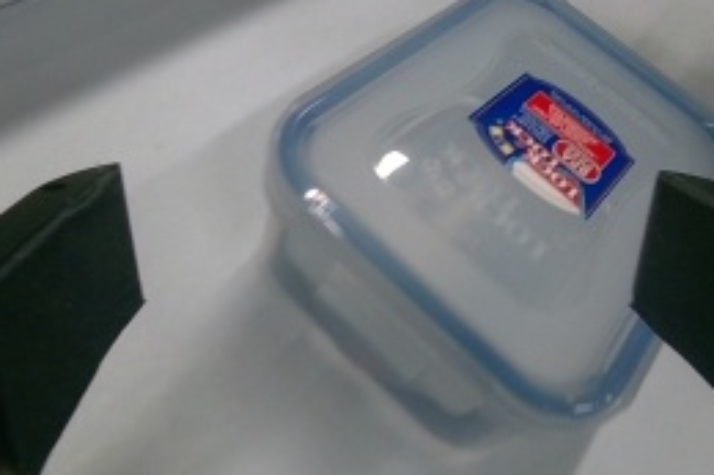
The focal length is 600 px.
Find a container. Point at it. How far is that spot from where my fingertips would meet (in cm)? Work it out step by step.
Where the fingertips would meet: pixel (399, 222), depth ≈ 11.2 cm
Container: pixel (468, 160), depth ≈ 13.9 cm
Forward = object depth − fingertip depth = 13.9 − 11.2 = 2.7 cm
Right of the fingertips ≈ 1.9 cm
Down from the fingertips ≈ -1.4 cm
Straight-line distance = √(forward² + right² + down²) = √(2.7² + 1.9² + (-1.4)²) = 3.6 cm
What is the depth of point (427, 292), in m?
0.118
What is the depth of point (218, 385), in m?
0.146
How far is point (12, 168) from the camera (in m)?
0.163
